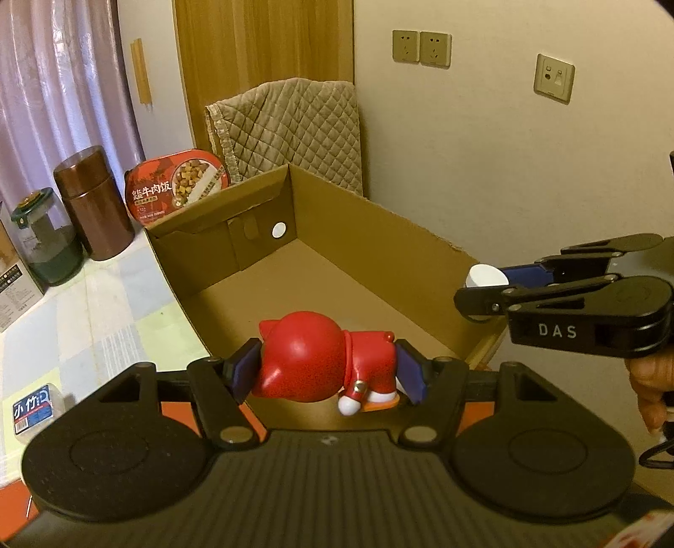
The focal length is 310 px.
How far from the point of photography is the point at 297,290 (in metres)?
0.41

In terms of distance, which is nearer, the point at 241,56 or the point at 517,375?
the point at 517,375

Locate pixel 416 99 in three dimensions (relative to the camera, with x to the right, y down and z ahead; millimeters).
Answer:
(224, -435, 709)

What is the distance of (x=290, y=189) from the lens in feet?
1.41

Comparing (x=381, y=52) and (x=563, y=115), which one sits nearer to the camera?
(x=563, y=115)

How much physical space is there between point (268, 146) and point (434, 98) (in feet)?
1.40

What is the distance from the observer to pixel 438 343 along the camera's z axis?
1.108 feet

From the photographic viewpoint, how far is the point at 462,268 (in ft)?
0.88

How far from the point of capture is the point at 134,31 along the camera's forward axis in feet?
2.09

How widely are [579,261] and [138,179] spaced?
2.078 feet

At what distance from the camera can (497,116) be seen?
57.7 centimetres

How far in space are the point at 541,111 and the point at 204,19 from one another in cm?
72.2

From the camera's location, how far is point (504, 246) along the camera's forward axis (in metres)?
0.73

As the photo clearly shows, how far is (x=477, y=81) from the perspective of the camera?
1.850ft

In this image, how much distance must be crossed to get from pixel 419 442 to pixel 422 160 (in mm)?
844

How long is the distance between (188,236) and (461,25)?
70.6 cm

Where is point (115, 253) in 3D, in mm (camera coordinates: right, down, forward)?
(-393, -28, 481)

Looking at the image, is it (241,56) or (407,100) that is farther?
(407,100)

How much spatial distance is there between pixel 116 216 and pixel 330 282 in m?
0.41

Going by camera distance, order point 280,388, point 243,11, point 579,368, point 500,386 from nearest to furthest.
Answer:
point 500,386 < point 280,388 < point 243,11 < point 579,368

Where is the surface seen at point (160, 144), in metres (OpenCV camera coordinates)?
(-0.538, -0.394, 0.843)

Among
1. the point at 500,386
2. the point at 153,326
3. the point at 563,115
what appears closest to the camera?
the point at 500,386

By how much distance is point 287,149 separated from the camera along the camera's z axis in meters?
0.70
